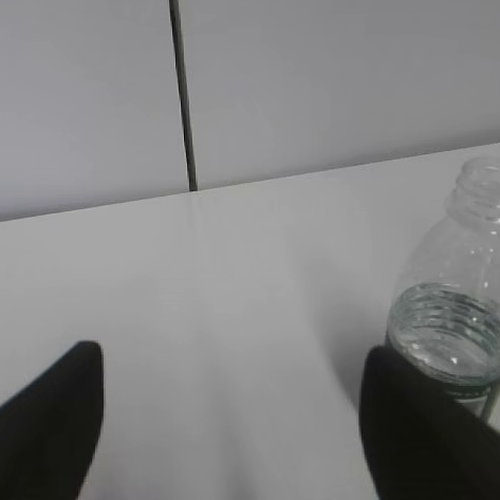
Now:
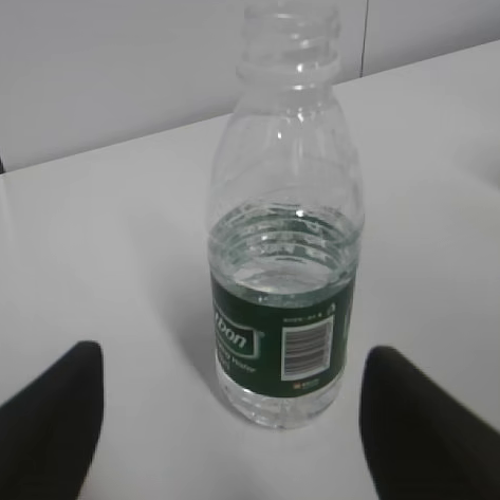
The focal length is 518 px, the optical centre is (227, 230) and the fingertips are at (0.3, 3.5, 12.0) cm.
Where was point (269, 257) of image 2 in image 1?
[429, 328]
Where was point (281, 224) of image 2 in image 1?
[447, 305]
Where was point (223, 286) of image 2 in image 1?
[391, 343]
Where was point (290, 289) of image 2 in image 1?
[448, 361]
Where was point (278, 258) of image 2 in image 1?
[437, 330]
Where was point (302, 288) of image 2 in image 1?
[459, 362]
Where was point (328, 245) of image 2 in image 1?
[487, 332]
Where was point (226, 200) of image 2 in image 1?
[411, 280]
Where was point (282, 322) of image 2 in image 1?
[443, 392]
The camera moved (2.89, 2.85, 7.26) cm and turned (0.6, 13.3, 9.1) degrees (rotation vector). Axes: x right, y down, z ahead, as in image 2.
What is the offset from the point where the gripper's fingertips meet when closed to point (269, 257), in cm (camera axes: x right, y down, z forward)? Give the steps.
Same point in image 1: (429, 328)
Lens distortion: small
Corrected for the turn = (429, 328) rotated by (-0.6, -13.3, -9.1) degrees = (313, 305)
Shift in y = 305 - 257 = 48 px
Pixels from centre = 305 - 230 = 75 px
Depth = (focal length × move down - pixels from centre × move ahead) / shift = (518 × 2.85 - 75 × 7.26) / 48 = (1476.3 - 544.5) / 48 = 931.8 / 48 = 19.4 cm
Right of the camera = (x - centre x) × depth / focal length = (269 - 227) × 19.4 / 518 = 1.6 cm
Down from the camera = (y - centre y) × depth / focal length = (257 - 230) × 19.4 / 518 = 1.0 cm
Offset = (right, down, depth) - fingertips = (1.6, 1.0, 19.4) - (0.3, 3.5, 12.0) = (1.3, -2.5, 7.4) cm
Would closing now pinch that exact spot? no
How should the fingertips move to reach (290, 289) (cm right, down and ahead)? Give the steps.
Same point in image 1: (448, 361)
Lens distortion: too large to triangulate
Estimated depth ≈ 18.5 cm
Right of the camera = (x - centre x) × depth / focal length = (290 - 227) × 18.5 / 518 = 2.2 cm
Down from the camera = (y - centre y) × depth / focal length = (289 - 230) × 18.5 / 518 = 2.1 cm
Offset = (right, down, depth) - fingertips = (2.2, 2.1, 18.5) - (0.3, 3.5, 12.0) = (1.9, -1.4, 6.5) cm
Would closing now pinch that exact spot? no
